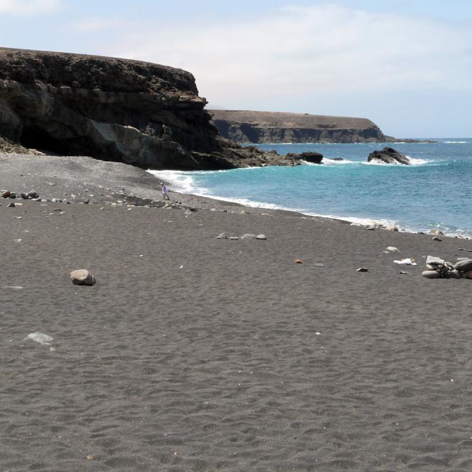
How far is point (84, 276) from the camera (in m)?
9.859
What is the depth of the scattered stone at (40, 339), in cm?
698.0
